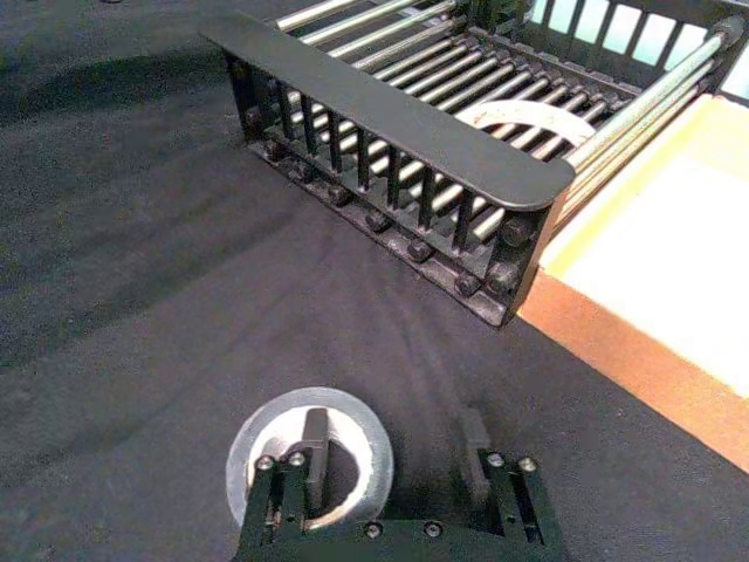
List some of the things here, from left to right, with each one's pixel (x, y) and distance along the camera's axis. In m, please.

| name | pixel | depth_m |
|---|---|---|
| black metal dish rack | [365, 125] | 0.185 |
| white ring | [576, 130] | 0.293 |
| cardboard box | [647, 285] | 0.241 |

